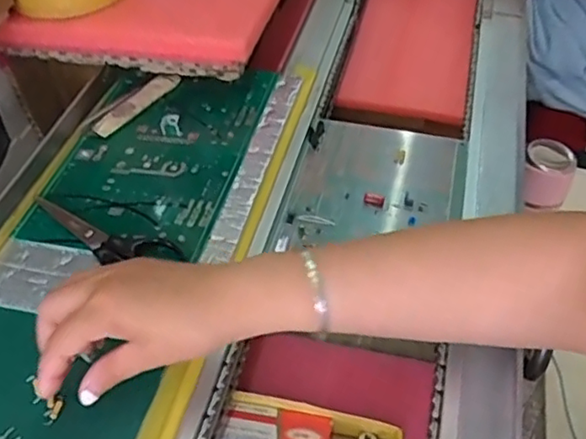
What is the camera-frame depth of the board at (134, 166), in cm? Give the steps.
Edge pixels: (15, 235), (276, 76)
Physical span across the line of sight ≈ 27.1 cm
Apparent span = √((276 − 15)² + (235 − 76)²) = 306 px
Focal length ≈ 620 px
Depth = focal length × physical span ÷ apparent span = 620 × 27.1 ÷ 306 = 54.9 cm
